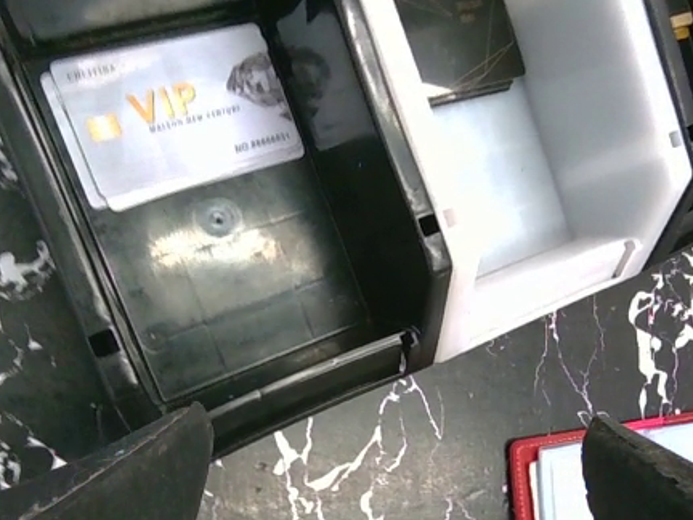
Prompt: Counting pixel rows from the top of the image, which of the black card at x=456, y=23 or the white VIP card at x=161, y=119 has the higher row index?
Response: the white VIP card

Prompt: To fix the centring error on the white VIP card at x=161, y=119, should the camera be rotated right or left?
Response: left

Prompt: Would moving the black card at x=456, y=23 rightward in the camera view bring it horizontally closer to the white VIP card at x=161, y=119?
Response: no

